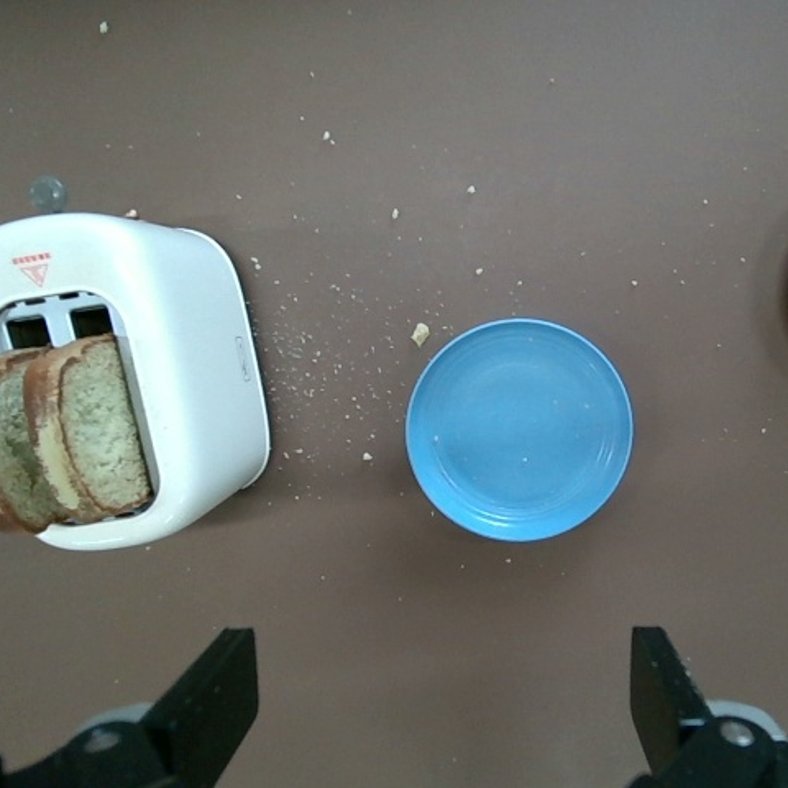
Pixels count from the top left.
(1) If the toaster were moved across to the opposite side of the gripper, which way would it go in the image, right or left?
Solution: Right.
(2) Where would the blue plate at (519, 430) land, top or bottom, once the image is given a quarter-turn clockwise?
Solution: Bottom.
